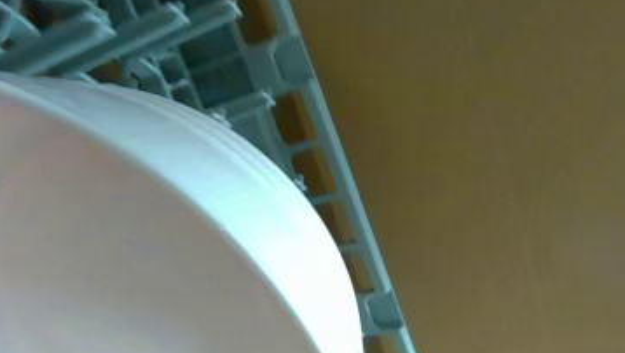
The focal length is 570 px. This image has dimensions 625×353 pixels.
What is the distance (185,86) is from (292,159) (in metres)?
0.088

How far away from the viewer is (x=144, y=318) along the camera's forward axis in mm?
143

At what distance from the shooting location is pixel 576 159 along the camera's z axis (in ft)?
1.585

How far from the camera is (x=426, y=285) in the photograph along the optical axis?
22.45 inches

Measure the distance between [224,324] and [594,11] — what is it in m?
0.434

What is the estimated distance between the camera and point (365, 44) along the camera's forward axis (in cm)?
52.7

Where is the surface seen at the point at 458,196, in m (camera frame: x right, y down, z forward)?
(0.140, 0.019, 0.533)

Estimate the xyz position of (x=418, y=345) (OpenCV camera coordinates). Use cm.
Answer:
(11.3, 18.0, 59.1)

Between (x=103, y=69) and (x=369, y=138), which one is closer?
(x=103, y=69)

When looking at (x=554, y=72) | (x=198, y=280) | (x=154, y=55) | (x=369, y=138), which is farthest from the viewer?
(x=369, y=138)

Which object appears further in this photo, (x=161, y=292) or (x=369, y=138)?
(x=369, y=138)

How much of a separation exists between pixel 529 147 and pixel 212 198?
0.465 metres

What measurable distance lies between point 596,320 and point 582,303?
2.1cm

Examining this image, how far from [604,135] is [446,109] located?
13.9 cm

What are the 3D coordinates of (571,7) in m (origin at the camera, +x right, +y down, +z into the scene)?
(0.213, -0.138, 0.453)

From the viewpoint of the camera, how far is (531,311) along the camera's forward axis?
1.754ft

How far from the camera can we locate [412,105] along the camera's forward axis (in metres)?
0.526

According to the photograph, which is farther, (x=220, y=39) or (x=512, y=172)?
(x=512, y=172)

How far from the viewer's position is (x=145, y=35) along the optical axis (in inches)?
11.25

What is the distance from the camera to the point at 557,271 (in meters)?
0.515

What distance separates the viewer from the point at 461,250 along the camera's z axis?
547 millimetres

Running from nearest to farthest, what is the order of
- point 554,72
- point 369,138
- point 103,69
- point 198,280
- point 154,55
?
point 198,280
point 103,69
point 154,55
point 554,72
point 369,138

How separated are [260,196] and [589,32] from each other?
444 millimetres
